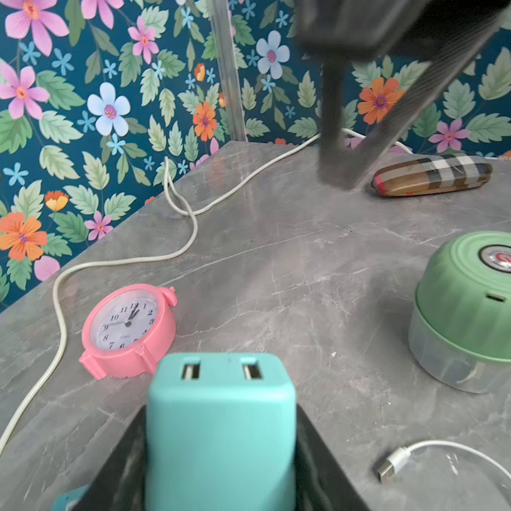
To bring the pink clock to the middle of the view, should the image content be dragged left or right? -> right
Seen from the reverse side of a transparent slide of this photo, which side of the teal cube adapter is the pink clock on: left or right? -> right
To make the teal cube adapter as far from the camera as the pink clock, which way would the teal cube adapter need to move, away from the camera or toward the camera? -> away from the camera
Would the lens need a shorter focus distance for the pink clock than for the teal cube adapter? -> no
